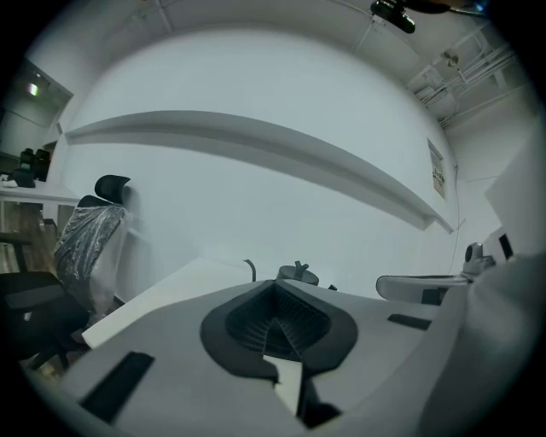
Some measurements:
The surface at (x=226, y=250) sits 64 cm from the camera.
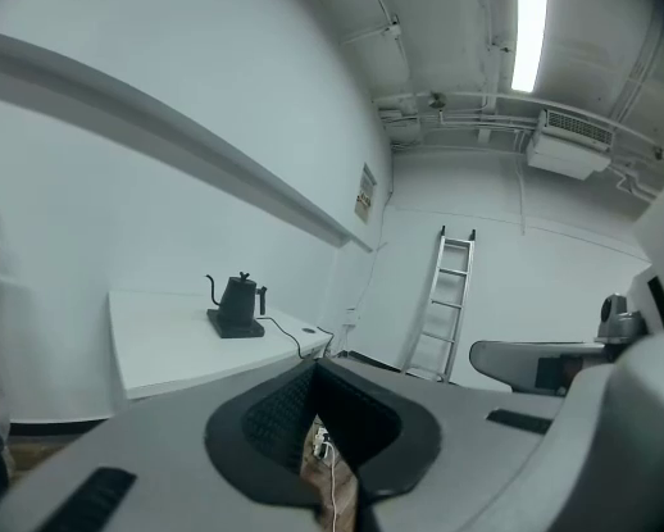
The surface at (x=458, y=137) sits 215 cm from the camera.
